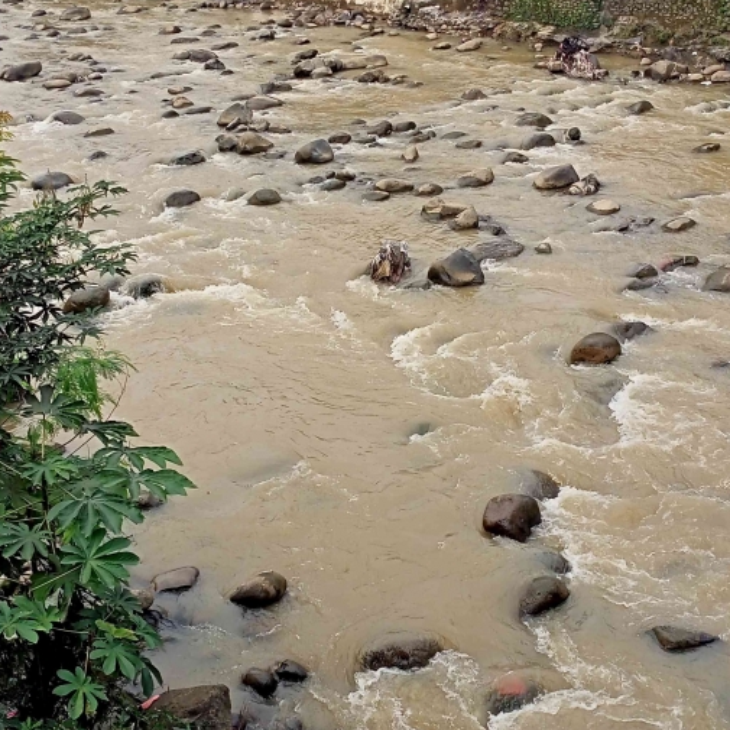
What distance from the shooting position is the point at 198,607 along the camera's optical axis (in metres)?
6.45

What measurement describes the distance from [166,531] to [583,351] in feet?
12.3

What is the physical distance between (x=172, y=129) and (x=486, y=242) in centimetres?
698

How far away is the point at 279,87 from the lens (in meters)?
19.3

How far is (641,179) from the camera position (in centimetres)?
1376

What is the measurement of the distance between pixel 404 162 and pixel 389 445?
7468 millimetres

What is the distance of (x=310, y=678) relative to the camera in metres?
5.89

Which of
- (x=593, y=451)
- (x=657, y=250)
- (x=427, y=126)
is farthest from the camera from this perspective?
(x=427, y=126)

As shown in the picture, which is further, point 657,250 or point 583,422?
point 657,250

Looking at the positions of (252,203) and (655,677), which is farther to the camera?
(252,203)

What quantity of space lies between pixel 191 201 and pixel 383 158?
9.51 feet

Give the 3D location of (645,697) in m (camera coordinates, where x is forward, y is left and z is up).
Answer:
(5.75, -1.41, -1.67)

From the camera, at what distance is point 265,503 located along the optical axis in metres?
7.52

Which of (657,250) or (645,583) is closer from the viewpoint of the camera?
(645,583)

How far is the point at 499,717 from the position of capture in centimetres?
561

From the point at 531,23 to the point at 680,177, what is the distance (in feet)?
32.2

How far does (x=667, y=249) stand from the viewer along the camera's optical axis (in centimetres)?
1153

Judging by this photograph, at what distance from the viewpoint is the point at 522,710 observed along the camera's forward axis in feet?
18.6

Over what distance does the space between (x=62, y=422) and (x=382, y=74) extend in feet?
53.4

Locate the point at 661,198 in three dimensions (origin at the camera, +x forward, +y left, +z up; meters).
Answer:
(13.08, -3.39, 1.90)

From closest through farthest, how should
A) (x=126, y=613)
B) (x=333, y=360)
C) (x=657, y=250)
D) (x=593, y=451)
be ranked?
(x=126, y=613) < (x=593, y=451) < (x=333, y=360) < (x=657, y=250)

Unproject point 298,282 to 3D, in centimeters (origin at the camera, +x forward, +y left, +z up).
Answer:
(1114, 65, 80)

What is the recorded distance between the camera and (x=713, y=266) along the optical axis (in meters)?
11.1
